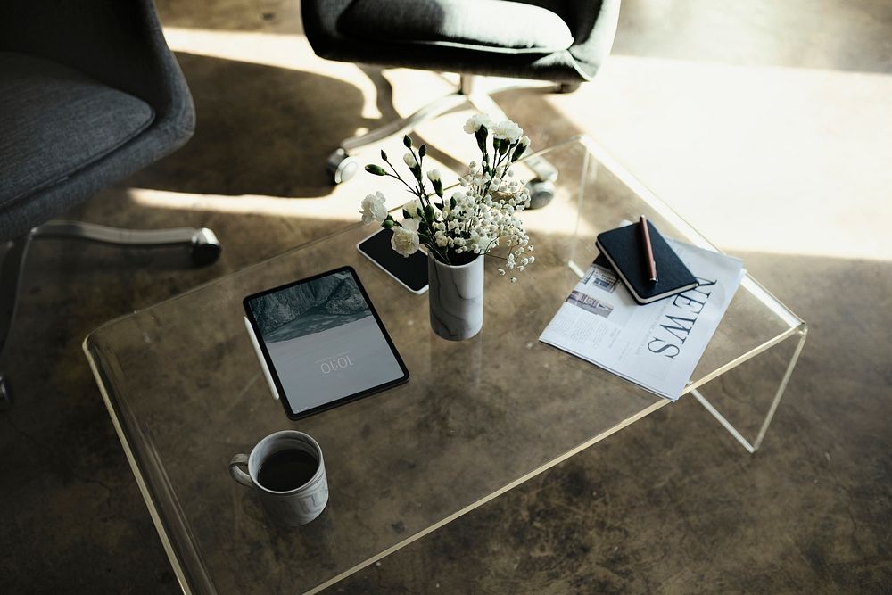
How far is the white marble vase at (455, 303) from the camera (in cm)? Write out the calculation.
Opposite edges: (456, 266), (457, 341)
Actual size ≈ 10.9 cm
Size in pixels = √((457 − 456)² + (341 − 266)²) = 75 px
Focal length ≈ 820 px
Depth = focal length × actual size / size in pixels = 820 × 10.9 / 75 = 119.2 cm
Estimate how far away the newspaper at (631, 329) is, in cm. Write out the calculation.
Opposite edges: (579, 279), (711, 339)
Actual size ≈ 22.4 cm
Size in pixels = √((711 − 579)² + (339 − 279)²) = 145 px
Depth = focal length × actual size / size in pixels = 820 × 22.4 / 145 = 126.7 cm
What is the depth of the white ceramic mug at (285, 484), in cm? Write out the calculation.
Opposite edges: (257, 442), (324, 510)
Actual size ≈ 12.2 cm
Size in pixels = √((324 − 257)² + (510 − 442)²) = 95 px
Depth = focal length × actual size / size in pixels = 820 × 12.2 / 95 = 105.3 cm
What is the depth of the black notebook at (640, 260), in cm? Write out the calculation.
Opposite edges: (620, 226), (670, 296)
Actual size ≈ 13.9 cm
Size in pixels = √((670 − 620)² + (296 − 226)²) = 86 px
Depth = focal length × actual size / size in pixels = 820 × 13.9 / 86 = 132.5 cm
